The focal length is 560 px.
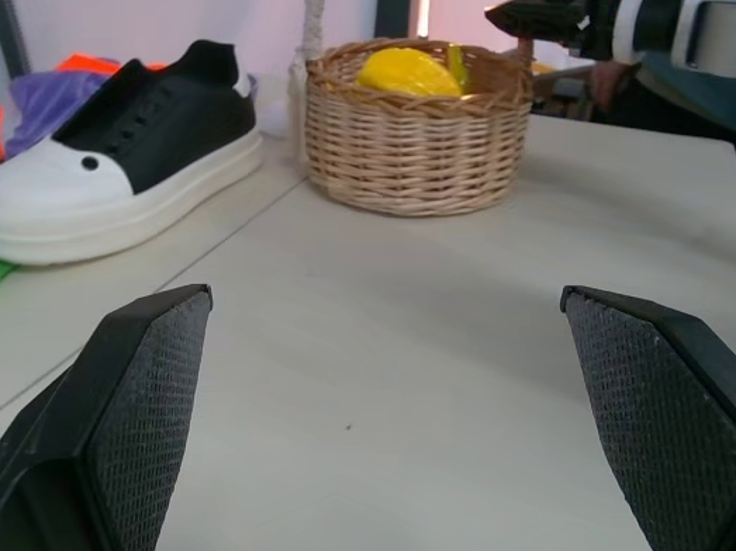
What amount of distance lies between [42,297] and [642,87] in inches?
33.42

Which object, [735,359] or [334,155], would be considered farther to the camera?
[334,155]

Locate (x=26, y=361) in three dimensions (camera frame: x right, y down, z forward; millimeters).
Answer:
(-188, 48, 295)

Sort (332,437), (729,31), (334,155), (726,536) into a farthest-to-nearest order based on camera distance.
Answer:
(334,155)
(729,31)
(332,437)
(726,536)

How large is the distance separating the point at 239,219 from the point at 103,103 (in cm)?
13.3

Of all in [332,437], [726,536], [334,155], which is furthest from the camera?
[334,155]

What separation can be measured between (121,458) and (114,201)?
355mm

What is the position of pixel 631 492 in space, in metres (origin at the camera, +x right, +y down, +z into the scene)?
(0.039, 0.032, 0.084)

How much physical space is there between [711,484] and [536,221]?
16.00 inches

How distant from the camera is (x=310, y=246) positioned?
0.407 m

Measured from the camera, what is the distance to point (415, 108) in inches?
15.79

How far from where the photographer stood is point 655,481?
0.078m

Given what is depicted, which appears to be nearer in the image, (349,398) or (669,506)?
(669,506)

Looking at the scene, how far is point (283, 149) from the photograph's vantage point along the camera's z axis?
56.9 centimetres

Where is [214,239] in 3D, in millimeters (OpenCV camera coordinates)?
(-115, -27, 412)

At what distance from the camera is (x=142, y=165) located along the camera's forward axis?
395mm

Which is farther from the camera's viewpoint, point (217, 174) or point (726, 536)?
point (217, 174)

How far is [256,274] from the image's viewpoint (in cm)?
37.4

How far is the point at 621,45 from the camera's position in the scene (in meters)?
0.389

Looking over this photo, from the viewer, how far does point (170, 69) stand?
0.445m

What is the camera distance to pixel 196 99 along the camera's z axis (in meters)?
0.429

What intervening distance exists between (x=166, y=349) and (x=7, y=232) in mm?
344

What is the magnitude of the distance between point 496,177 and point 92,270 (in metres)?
0.317
